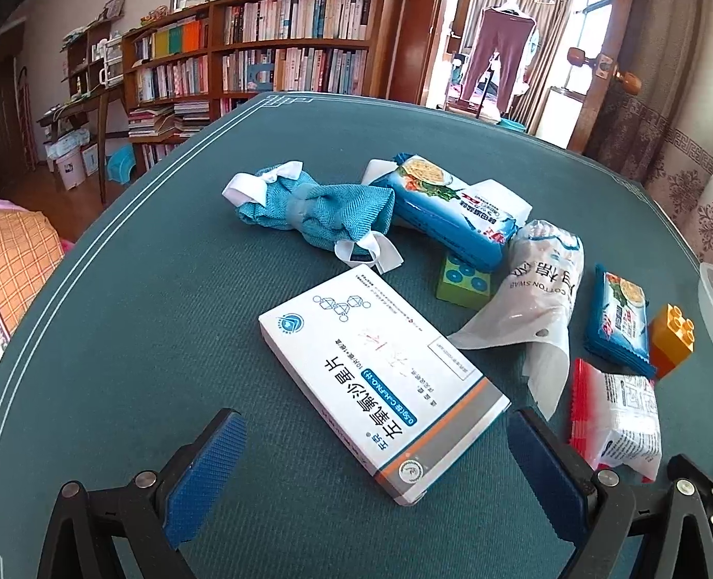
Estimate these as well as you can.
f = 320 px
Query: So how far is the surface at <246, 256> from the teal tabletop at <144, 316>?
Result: 75 millimeters
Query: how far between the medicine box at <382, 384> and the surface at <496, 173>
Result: 297 millimeters
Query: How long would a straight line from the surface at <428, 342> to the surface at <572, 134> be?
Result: 682 millimeters
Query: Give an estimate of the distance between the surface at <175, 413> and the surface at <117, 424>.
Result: 36 millimeters
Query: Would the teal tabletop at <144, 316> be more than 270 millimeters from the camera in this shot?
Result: No
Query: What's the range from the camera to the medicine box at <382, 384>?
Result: 121 millimeters
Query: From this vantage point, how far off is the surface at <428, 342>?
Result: 136 millimeters
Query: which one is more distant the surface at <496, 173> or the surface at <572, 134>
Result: The surface at <572, 134>
